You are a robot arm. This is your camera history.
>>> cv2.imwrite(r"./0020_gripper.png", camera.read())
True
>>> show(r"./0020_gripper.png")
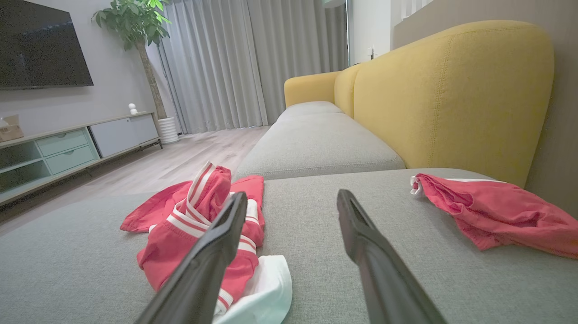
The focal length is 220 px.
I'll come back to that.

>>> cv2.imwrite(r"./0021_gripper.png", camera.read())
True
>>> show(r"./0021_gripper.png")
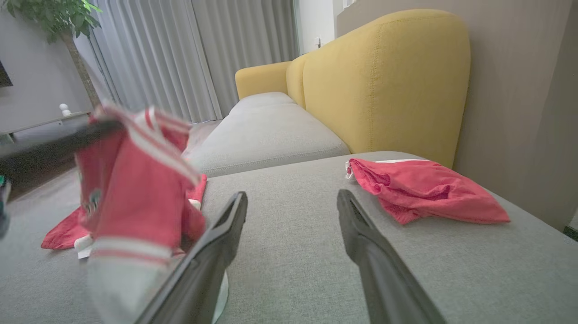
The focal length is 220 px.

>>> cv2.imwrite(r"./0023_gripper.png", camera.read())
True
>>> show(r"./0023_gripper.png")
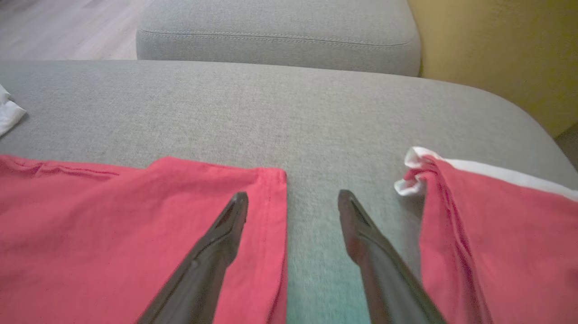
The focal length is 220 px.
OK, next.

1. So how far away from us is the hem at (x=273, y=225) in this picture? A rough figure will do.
14 cm, roughly.
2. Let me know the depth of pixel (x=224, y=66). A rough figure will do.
27 cm from the camera.
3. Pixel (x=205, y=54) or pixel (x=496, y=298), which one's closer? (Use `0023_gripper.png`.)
Should be pixel (x=496, y=298).
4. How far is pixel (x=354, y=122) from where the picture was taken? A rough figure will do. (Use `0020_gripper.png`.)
Roughly 116 cm from the viewpoint.
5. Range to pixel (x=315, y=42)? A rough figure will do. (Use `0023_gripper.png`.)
The camera is 37 cm from pixel (x=315, y=42).
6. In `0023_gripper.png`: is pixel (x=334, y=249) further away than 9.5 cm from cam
yep
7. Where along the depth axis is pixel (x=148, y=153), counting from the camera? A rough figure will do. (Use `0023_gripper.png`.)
The depth is 18 cm.
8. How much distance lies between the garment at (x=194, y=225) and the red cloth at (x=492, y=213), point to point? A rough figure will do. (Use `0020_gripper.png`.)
Approximately 32 cm.
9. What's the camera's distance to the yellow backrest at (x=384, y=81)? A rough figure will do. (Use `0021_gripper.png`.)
58 cm from the camera.
